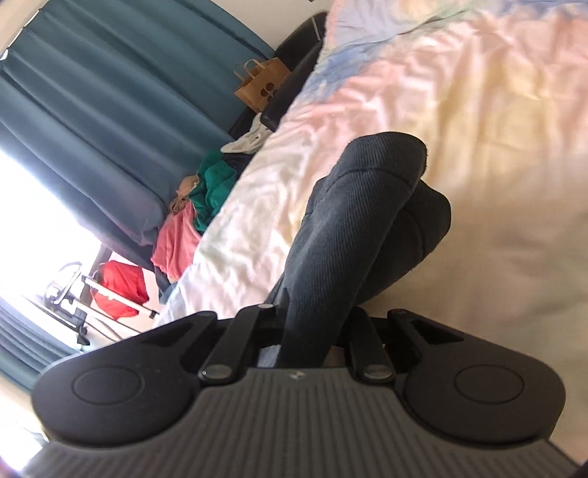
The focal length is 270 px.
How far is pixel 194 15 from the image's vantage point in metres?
1.29

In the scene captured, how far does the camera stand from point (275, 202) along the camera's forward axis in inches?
18.23

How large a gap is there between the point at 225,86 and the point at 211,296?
4.890 feet

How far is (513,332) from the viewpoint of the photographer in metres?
0.12

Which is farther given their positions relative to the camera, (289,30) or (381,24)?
(289,30)

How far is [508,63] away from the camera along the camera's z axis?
205 mm

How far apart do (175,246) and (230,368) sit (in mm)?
1319

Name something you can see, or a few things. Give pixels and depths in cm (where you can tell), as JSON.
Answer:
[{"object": "curtain", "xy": [110, 121], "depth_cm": 120.6}, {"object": "paper bag", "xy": [257, 88], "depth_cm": 136.8}, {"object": "pants", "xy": [352, 227]}, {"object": "hem", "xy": [386, 143]}]

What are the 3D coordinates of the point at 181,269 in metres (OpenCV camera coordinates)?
(-0.554, 0.188, 1.195)

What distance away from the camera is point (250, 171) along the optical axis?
623 millimetres

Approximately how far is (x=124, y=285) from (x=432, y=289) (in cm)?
135.1

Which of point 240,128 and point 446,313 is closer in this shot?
point 446,313

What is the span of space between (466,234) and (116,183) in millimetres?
1596

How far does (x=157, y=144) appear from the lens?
1374 mm

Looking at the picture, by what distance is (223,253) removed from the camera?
0.50 metres

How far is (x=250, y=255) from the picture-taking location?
437mm

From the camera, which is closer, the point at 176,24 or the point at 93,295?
the point at 93,295

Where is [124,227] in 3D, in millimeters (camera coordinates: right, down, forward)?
(-975, -12, 1307)
